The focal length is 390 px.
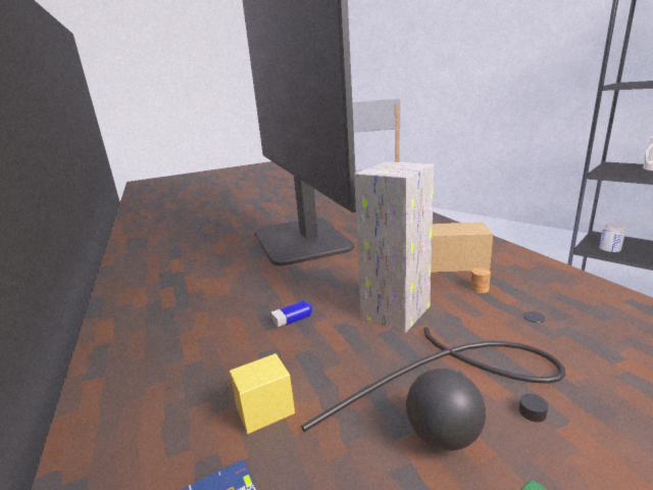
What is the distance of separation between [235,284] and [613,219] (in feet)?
7.992

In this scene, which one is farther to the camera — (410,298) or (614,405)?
(410,298)

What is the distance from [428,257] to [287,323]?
210mm

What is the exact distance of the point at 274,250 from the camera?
77.4cm

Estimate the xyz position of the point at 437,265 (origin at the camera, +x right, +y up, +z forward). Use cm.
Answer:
(18.5, -3.5, 65.3)

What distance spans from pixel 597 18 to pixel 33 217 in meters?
2.616

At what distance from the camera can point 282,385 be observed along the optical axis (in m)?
0.374

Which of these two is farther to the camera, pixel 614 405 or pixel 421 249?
pixel 421 249

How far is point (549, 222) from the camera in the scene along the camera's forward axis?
2.518 m

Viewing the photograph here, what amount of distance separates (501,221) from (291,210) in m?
2.095

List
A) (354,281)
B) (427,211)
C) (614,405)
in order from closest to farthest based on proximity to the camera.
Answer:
(614,405)
(427,211)
(354,281)

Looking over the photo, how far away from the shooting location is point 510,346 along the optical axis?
46.0 centimetres

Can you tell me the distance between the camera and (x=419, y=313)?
53.3 centimetres

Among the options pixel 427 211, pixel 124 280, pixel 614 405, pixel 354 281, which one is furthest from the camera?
pixel 124 280

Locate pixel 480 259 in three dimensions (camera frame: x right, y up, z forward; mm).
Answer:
(252, -24, 642)

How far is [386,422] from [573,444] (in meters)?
0.161

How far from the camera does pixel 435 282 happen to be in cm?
62.6

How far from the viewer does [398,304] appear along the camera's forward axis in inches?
19.51

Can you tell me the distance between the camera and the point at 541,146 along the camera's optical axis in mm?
2413

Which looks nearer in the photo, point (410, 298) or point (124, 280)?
point (410, 298)

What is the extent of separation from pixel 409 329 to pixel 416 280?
66 mm

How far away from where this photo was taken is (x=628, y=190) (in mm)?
2179

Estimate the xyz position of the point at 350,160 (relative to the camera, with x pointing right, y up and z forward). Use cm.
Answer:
(3.0, 10.7, 49.6)
